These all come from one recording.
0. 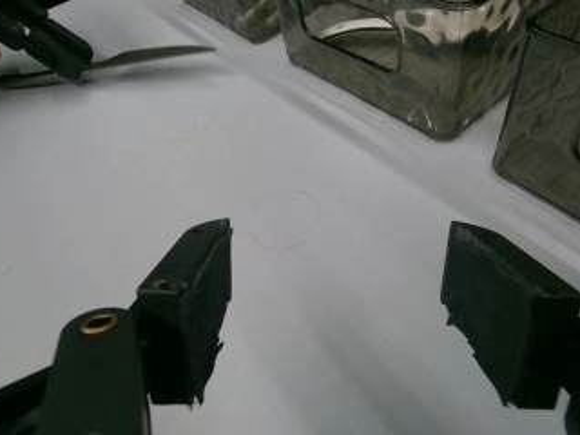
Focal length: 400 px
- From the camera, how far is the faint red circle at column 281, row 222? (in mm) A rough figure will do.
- That's 208 mm.
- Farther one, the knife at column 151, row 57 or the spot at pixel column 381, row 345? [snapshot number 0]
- The knife at column 151, row 57 is more distant.
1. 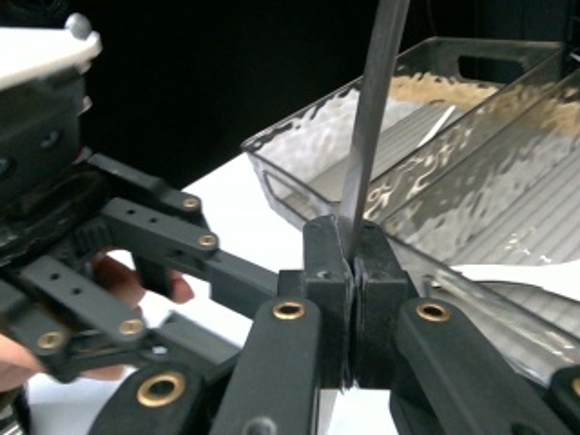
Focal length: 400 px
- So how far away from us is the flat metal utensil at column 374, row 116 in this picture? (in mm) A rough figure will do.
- 79 mm.
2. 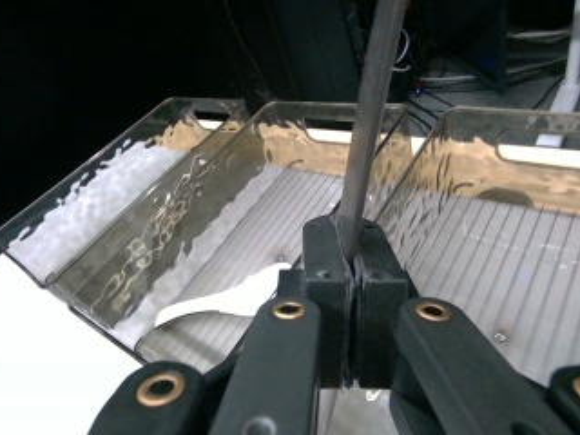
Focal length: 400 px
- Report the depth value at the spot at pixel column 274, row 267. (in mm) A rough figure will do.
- The depth is 317 mm.
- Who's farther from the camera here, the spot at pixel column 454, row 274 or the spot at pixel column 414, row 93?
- the spot at pixel column 414, row 93
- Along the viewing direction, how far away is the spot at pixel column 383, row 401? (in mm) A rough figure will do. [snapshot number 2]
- I'd estimate 234 mm.
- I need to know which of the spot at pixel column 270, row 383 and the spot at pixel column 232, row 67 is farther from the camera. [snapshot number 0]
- The more distant is the spot at pixel column 232, row 67.
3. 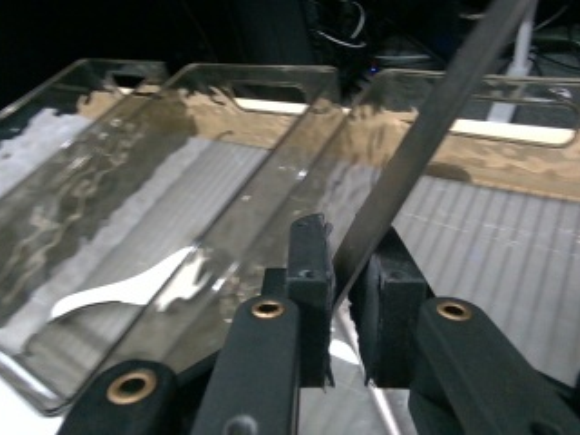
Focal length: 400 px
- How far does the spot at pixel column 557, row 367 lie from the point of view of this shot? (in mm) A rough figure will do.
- I'd say 185 mm.
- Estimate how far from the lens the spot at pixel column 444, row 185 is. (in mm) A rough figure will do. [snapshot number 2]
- Close to 319 mm.
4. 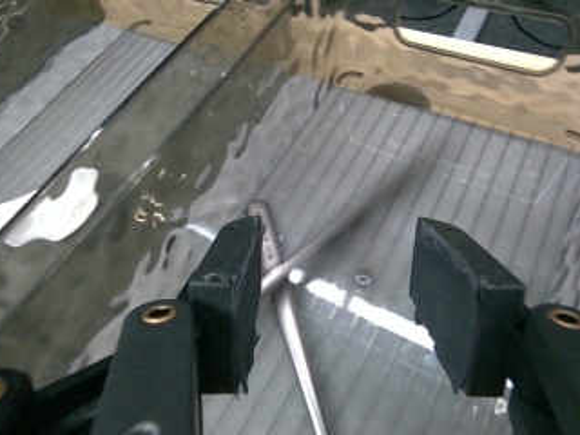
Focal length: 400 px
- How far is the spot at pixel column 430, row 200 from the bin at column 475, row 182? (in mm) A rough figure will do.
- 26 mm
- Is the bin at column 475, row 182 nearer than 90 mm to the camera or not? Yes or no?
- No
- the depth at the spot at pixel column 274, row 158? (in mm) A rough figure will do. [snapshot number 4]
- Depth: 224 mm.
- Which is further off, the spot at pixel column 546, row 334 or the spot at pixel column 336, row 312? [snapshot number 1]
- The spot at pixel column 546, row 334 is further.
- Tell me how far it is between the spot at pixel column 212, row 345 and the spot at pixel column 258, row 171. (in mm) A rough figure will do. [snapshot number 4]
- roughly 148 mm
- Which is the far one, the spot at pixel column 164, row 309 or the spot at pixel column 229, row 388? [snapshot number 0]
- The spot at pixel column 229, row 388 lies farther out.
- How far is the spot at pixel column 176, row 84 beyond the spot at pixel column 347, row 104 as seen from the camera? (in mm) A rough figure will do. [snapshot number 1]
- Approximately 392 mm.
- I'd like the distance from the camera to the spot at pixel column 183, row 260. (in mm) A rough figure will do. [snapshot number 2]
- The depth is 389 mm.
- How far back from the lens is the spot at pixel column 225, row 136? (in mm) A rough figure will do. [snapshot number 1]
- The spot at pixel column 225, row 136 sits about 928 mm away.
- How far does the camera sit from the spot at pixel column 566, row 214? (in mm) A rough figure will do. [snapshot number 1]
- 285 mm from the camera.
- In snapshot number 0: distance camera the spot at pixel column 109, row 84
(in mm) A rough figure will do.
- About 340 mm.
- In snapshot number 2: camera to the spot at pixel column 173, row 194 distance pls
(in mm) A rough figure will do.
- Its depth is about 377 mm.
